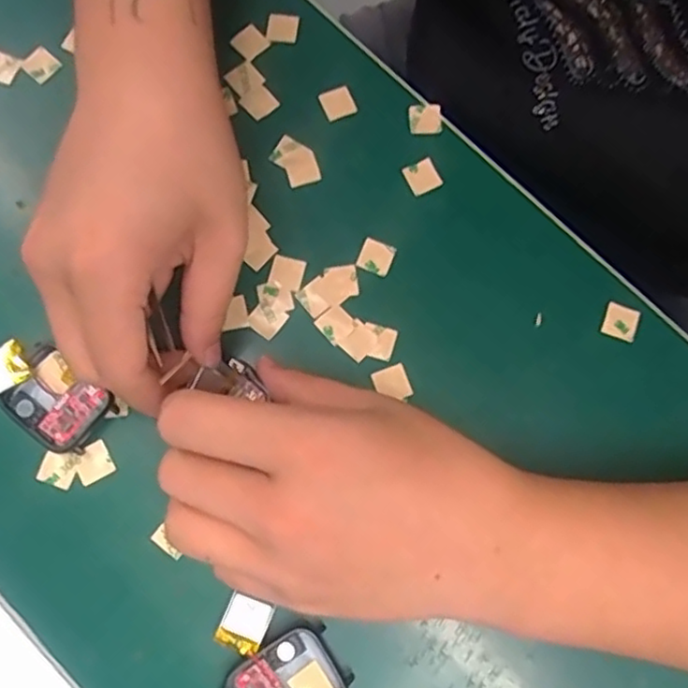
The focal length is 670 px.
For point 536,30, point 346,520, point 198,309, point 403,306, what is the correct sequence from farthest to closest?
point 536,30 > point 403,306 > point 198,309 > point 346,520

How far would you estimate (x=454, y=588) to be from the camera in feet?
0.766

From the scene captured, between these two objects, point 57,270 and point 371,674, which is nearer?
point 57,270

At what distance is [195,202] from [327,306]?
8.9 cm

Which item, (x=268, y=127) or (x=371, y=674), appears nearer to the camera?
(x=371, y=674)

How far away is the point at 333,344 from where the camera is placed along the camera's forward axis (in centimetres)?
30.8

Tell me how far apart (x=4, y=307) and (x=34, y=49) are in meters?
0.137

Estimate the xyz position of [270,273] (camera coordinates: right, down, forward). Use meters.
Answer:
(-0.035, -0.033, 0.314)

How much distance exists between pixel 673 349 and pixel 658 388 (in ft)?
0.070

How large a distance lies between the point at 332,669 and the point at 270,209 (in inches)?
8.14

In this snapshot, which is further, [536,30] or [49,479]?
[536,30]

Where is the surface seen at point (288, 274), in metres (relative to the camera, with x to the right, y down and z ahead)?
(-0.026, -0.033, 0.315)

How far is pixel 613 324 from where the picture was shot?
31.6 cm

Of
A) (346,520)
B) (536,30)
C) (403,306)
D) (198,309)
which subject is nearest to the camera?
(346,520)

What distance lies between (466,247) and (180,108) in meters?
0.150

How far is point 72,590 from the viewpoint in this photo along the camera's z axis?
283 mm

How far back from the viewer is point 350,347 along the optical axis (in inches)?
12.12

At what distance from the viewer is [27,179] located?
1.072 ft

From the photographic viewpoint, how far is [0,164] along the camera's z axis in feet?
1.075

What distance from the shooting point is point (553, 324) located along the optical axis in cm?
31.4

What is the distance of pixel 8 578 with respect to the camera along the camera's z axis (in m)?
0.277

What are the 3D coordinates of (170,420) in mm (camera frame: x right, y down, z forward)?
(-58, 26, 224)

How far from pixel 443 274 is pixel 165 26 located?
0.523 ft
